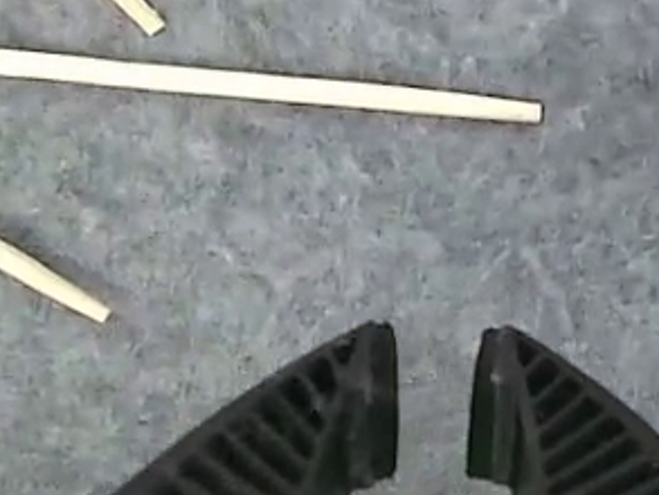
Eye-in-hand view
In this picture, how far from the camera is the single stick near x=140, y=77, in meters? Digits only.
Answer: 0.231
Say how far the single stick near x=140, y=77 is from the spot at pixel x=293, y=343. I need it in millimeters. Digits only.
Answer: 70
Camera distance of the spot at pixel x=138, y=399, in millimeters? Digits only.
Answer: 249
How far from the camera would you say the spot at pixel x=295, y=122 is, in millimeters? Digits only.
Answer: 235
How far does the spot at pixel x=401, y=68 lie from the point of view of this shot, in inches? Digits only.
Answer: 9.1
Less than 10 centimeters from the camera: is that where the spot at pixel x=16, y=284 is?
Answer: no
